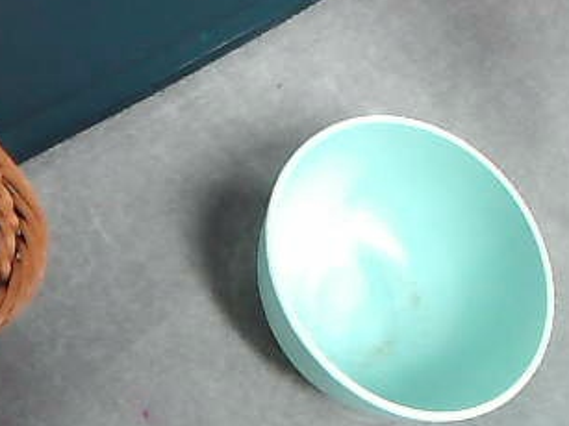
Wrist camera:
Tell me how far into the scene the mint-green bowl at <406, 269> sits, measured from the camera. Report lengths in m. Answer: 0.366
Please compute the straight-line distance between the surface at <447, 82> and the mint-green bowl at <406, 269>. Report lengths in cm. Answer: 11.4
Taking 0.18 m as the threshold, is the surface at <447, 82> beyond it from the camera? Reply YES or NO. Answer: YES.
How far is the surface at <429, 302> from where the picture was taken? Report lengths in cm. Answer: 36.0
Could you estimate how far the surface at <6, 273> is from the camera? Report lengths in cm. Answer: 24.5
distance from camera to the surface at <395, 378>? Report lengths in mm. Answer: 340
